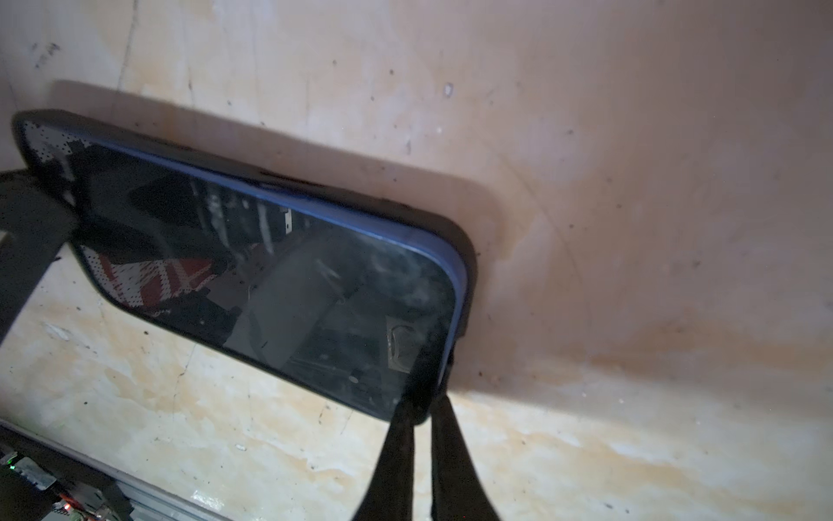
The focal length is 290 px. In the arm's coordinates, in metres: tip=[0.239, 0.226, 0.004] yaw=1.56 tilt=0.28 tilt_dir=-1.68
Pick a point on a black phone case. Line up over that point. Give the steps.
Black phone case: pixel (465, 270)
Going straight down, the gripper lands at: (427, 390)
Error right in the image ~ 0.011 m
Error up in the image ~ 0.051 m
Image right, in the arm's axes = (cos(yaw), sin(yaw)) = (cos(1.56), sin(1.56)) = (0.011, 1.000)
Image up, in the arm's axes = (-sin(yaw), cos(yaw)) = (-1.000, 0.011)
Move = error right * image right + error up * image up = 0.011 * (0.011, 1.000) + 0.051 * (-1.000, 0.011) = (-0.051, 0.012) m
New position = tip + move = (0.239, 0.226) + (-0.051, 0.012) = (0.188, 0.238) m
Distance to move = sqrt((-0.051)**2 + 0.012**2) = 0.052 m
Lined up before the move (within 0.02 m)? 0.052 >= 0.02, so no
